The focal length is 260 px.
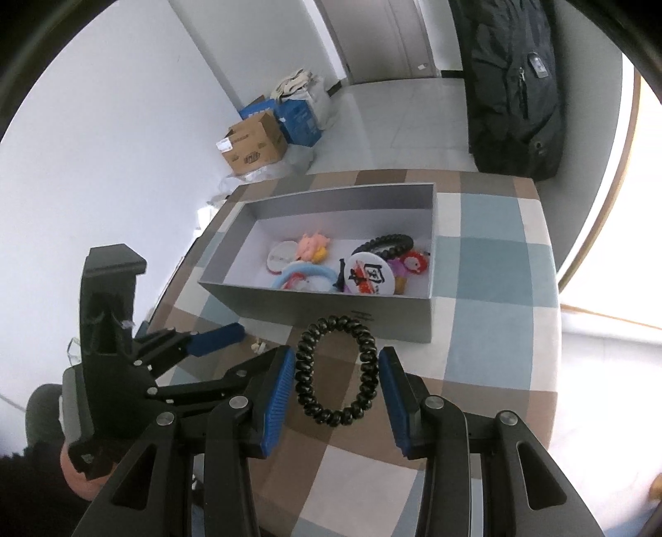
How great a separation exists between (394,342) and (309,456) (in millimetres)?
103

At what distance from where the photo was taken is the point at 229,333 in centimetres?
20.6

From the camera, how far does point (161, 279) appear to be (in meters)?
0.92

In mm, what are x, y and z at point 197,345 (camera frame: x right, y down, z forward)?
(-116, 48, 183)

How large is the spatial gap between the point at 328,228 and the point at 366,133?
1260 mm

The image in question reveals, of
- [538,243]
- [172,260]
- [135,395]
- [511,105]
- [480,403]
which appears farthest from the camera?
[172,260]

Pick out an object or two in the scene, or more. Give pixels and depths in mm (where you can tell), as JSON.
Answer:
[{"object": "black spiral hair tie", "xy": [331, 416]}, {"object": "grey box", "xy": [289, 303], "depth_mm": 168}]

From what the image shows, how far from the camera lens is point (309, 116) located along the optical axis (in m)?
1.19

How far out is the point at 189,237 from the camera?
1010 millimetres

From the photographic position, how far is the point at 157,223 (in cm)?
84.8

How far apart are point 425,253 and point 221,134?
1278 millimetres

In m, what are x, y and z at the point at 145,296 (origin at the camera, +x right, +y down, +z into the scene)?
(-0.807, 0.040, 0.851)

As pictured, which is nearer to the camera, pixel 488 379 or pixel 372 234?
pixel 488 379

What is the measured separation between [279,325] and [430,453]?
0.584ft

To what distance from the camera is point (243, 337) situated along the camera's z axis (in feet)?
0.72

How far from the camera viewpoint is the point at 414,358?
166mm

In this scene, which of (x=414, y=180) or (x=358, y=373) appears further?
(x=414, y=180)

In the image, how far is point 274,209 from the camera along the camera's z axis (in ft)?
0.76
